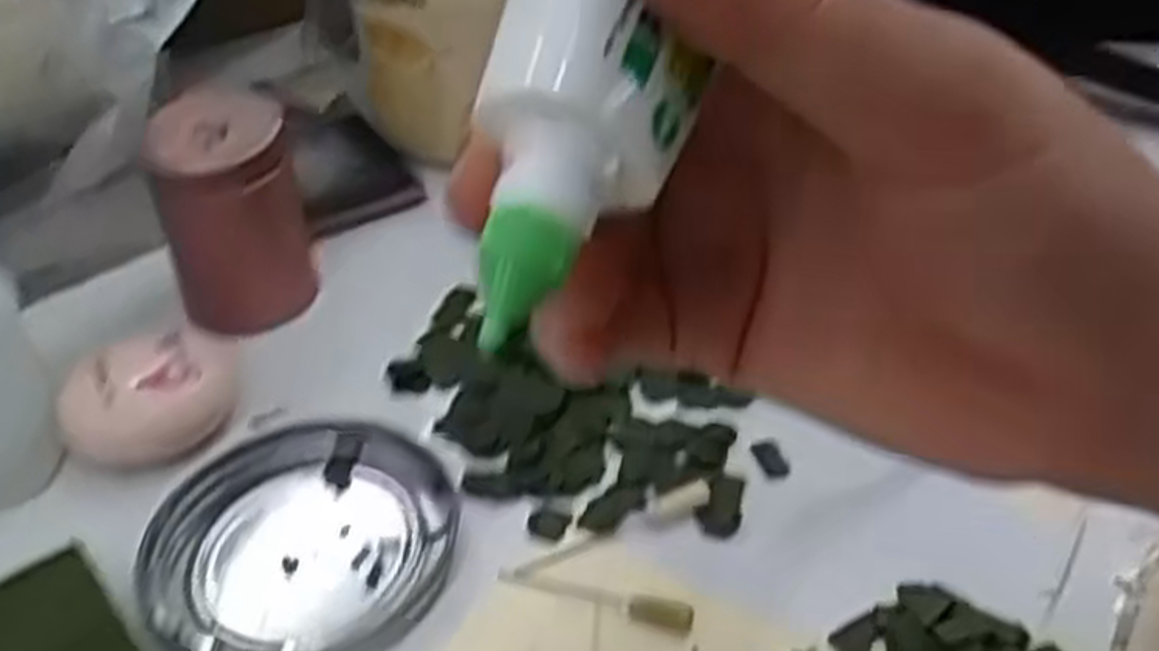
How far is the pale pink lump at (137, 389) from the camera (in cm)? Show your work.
Endpoints: (56, 399), (237, 399)
True size ≈ 5.2 cm
Apparent size = 237 - 56 = 181 px
Focal length ≈ 1180 px
Distance = focal length × true size / apparent size = 1180 × 5.2 / 181 = 33.9 cm
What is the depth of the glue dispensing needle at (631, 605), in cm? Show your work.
Endpoints: (500, 573), (693, 622)
True size ≈ 4.8 cm
Apparent size = √((693 - 500)² + (622 - 573)²) = 199 px
Distance = focal length × true size / apparent size = 1180 × 4.8 / 199 = 28.5 cm
